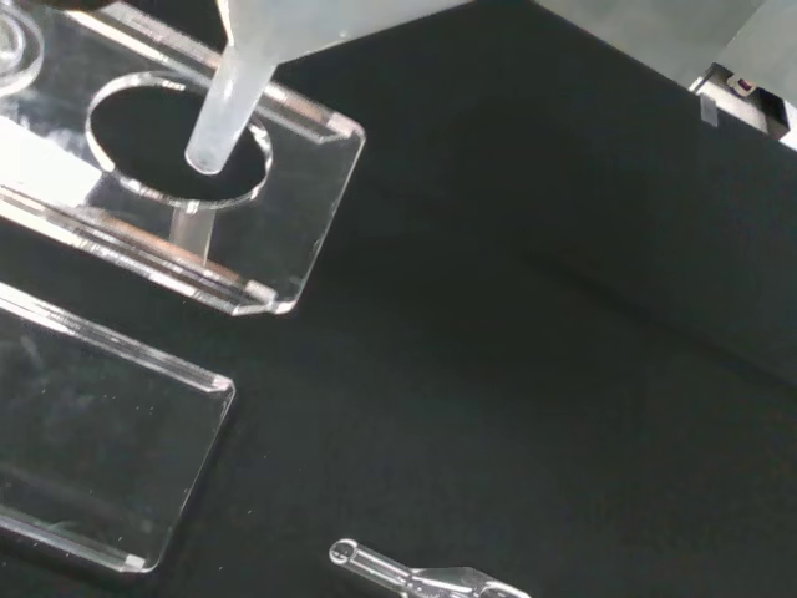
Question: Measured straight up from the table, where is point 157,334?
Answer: ~0 millimetres

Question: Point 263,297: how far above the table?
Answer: ~185 millimetres

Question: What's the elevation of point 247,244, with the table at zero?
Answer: ~185 millimetres

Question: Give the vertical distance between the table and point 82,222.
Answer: ~181 millimetres

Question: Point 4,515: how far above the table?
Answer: ~0 millimetres

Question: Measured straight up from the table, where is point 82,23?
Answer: ~183 millimetres

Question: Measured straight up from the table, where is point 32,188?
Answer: ~182 millimetres

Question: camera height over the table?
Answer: ~328 millimetres

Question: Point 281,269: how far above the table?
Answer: ~185 millimetres

